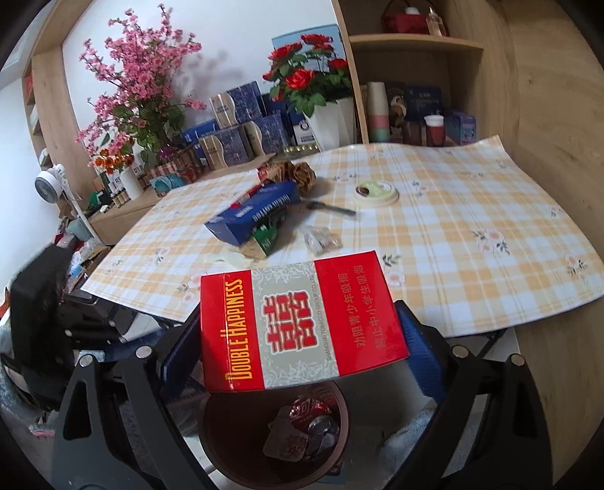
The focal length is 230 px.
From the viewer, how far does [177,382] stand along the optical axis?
0.216ft

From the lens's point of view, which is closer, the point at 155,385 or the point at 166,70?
the point at 155,385

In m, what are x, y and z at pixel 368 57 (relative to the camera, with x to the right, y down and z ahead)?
(0.263, -0.737, 0.686)

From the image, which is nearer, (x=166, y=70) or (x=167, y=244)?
(x=167, y=244)

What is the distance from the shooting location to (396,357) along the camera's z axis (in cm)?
8.3

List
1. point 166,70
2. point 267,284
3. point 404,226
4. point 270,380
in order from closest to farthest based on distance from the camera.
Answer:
1. point 270,380
2. point 267,284
3. point 404,226
4. point 166,70

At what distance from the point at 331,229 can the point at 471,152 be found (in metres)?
0.539

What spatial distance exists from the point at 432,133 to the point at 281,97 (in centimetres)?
49.3

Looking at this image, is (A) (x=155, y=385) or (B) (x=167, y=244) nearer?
(A) (x=155, y=385)

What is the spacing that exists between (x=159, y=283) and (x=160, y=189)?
72.4 cm

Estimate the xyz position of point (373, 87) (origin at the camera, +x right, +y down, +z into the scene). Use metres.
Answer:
(0.208, -0.450, 0.546)

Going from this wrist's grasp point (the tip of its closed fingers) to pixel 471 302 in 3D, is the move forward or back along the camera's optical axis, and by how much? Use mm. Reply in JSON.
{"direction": "forward", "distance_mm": 80}

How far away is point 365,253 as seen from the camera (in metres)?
0.113

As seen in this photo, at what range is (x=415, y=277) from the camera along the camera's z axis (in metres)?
0.260

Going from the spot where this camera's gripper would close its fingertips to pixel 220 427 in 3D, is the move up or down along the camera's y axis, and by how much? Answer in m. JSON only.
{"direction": "down", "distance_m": 0.324}

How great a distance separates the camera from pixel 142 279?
0.388 metres

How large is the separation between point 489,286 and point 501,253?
2.84 inches

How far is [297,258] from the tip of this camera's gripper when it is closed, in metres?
0.211

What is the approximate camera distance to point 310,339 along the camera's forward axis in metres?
0.089

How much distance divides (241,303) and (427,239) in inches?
11.67

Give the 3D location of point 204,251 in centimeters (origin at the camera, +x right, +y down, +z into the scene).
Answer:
(-18.7, 1.9, 41.4)

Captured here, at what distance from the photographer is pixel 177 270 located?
386mm

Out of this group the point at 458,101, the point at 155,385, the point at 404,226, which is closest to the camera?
the point at 155,385

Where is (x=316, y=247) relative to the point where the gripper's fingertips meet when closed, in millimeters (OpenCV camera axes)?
(19, -28, 204)

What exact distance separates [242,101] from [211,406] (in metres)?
0.985

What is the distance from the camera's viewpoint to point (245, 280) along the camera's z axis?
10.4cm

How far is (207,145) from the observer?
36.05 inches
